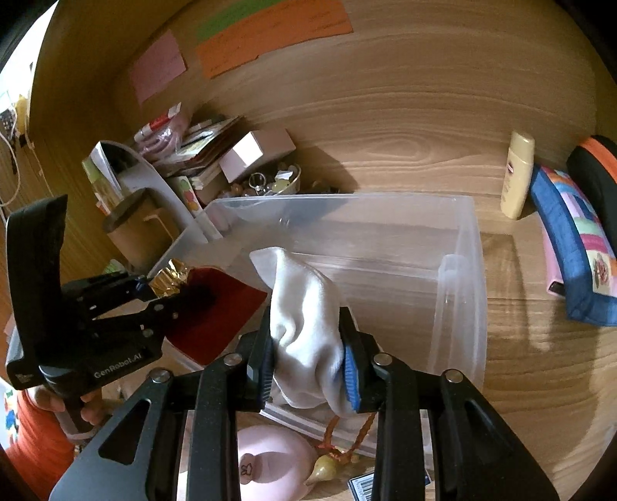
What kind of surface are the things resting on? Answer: A light wooden desk or tabletop
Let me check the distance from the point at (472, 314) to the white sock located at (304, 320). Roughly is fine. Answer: 8 centimeters.
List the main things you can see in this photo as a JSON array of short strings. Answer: ["clear plastic bin", "white cloth item", "black gripper jaws", "second black gripper", "red item with a gold part", "pale yellow tube", "blue-edged patterned pouch", "smooth pink object", "stack of papers and books", "coloured paper notes"]
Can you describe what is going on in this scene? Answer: Black gripper jaws hold a soft white cloth item over a clear plastic bin, while a second gripper on the left, held by a hand, grasps a red item with a shiny gold part. Papers, books and other odds and ends are piled behind the bin, and a pale yellow tube and a patterned pouch sit to the right.
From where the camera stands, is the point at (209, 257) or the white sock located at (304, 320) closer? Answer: The white sock located at (304, 320).
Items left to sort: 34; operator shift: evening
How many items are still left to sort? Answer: 34 items
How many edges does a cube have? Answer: A cube has 12 edges.
